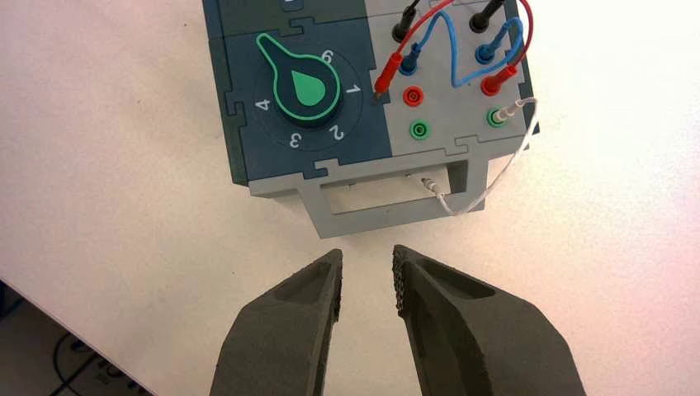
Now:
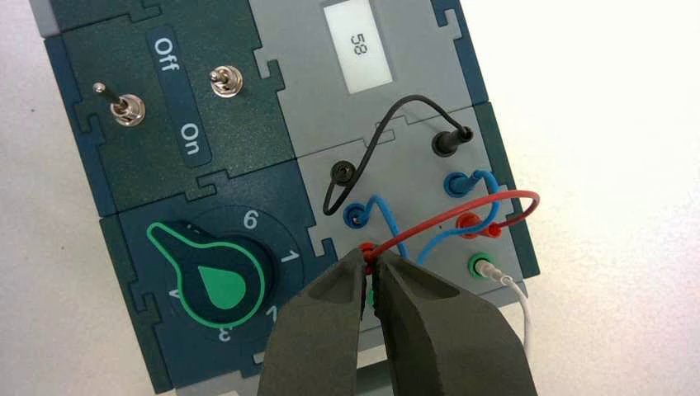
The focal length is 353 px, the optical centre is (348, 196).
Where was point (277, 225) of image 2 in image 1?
[347, 64]
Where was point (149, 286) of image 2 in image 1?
[241, 96]
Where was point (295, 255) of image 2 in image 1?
[358, 89]
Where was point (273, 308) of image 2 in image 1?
[334, 126]
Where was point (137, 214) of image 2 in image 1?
[239, 39]
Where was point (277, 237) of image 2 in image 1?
[346, 73]
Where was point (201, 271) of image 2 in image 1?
[293, 73]
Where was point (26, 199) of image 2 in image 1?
[114, 56]
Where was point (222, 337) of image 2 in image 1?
[292, 144]
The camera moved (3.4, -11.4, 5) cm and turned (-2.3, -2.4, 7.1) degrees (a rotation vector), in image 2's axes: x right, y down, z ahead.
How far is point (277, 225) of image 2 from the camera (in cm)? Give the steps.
Same point in image 1: (347, 64)
Lens distortion: small
Corrected for the turn = (347, 64) rotated by (2.3, 2.4, -7.1) degrees = (344, 48)
Disparity in y = 48 - 225 = -177 px
Pixels from centre = 48 - 196 = -148 px
Depth = (focal length × move down - pixels from centre × move ahead) / disparity = (353 × (-11.4) - (-148) × 5) / (-177) = (-4024.2 - (-740)) / (-177) = -3284.2 / (-177) = 18.6 cm
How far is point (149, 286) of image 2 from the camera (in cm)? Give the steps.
Same point in image 1: (241, 96)
Lens distortion: small
Corrected for the turn = (241, 96) rotated by (2.3, 2.4, -7.1) degrees = (243, 95)
Disparity in y = 95 - 286 = -191 px
Pixels from centre = 95 - 196 = -101 px
Depth = (focal length × move down - pixels from centre × move ahead) / disparity = (353 × (-11.4) - (-101) × 5) / (-191) = (-4024.2 - (-505)) / (-191) = -3519.2 / (-191) = 18.4 cm
